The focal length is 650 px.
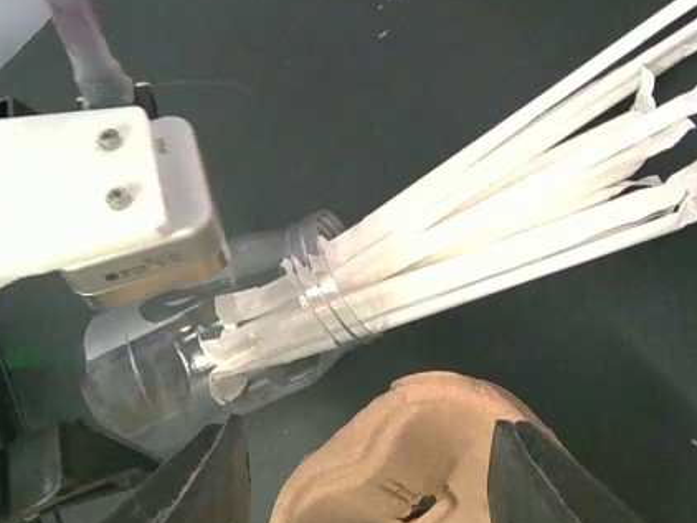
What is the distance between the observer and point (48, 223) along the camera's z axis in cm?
15.4

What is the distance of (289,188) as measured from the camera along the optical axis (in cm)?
35.8

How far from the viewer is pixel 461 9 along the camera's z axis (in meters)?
0.347

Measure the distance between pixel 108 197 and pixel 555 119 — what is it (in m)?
0.216

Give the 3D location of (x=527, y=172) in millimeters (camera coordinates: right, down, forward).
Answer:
(81, -41, 291)

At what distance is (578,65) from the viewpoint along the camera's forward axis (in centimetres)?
30.6

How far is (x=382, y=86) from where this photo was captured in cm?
35.3

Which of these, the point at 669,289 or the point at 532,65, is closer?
the point at 669,289

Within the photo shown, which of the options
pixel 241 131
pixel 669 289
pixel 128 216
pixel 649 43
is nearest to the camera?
pixel 128 216

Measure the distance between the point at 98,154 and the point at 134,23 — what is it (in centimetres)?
35.7

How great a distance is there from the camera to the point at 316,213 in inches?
13.57

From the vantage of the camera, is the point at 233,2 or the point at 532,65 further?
the point at 233,2

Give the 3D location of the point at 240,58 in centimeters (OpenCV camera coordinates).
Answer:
(-6.9, -13.0, 40.9)

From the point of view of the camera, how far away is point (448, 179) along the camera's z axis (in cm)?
30.8

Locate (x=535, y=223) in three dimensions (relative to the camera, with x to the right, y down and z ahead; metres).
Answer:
(0.082, -0.017, 0.282)

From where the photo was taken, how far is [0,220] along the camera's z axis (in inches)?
6.12

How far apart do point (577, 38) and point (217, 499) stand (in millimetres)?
294

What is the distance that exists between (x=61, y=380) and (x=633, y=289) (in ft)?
1.038

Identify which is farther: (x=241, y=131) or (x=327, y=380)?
(x=241, y=131)

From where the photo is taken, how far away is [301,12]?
399 millimetres

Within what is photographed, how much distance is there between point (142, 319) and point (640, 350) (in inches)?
8.41

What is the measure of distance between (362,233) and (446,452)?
4.41 inches

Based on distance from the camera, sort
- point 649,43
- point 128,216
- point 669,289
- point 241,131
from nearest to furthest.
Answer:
point 128,216 → point 669,289 → point 649,43 → point 241,131
